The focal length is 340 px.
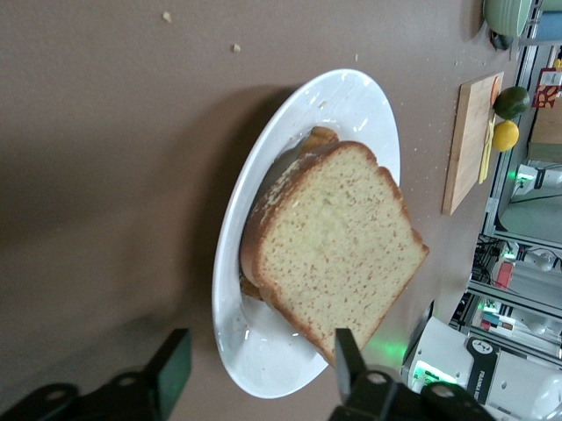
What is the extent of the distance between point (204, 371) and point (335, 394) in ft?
0.84

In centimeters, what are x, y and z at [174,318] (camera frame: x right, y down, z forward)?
(-6.0, 5.7, 18.6)

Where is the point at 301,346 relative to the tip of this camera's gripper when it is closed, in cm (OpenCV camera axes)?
(2.4, 3.8, 9.5)

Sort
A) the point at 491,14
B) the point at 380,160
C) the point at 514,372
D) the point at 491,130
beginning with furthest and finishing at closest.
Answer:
the point at 491,130 > the point at 514,372 > the point at 491,14 > the point at 380,160

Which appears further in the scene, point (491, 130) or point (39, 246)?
point (491, 130)

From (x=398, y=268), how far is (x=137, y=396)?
0.625 ft

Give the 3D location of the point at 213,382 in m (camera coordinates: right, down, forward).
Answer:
(-0.046, 0.112, 0.225)

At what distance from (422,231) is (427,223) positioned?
0.03 m

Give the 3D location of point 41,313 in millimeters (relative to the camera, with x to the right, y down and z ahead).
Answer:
(-94, 39, 132)

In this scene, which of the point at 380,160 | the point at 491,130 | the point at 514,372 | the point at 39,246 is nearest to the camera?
the point at 39,246

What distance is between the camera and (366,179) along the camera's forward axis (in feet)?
0.66

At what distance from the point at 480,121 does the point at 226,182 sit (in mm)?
692

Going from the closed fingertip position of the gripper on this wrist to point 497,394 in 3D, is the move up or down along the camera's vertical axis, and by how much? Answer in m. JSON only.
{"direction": "down", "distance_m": 0.273}

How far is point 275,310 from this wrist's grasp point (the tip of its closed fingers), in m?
0.03

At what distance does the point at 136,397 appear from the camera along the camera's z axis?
0.334 ft

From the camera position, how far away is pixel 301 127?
199 mm

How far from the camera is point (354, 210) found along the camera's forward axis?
0.20 metres

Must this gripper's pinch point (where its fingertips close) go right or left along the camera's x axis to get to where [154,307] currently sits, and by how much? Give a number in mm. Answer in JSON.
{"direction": "left", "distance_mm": 56}

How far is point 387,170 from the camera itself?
8.24 inches

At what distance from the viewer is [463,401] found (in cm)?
9.7

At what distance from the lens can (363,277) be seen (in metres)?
0.22

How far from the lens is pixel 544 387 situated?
0.61m

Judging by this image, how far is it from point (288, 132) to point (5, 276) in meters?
0.14

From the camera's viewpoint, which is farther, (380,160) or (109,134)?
(380,160)

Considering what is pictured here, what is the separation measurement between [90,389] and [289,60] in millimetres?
208

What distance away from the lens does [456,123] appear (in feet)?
1.95

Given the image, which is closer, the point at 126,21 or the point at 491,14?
the point at 126,21
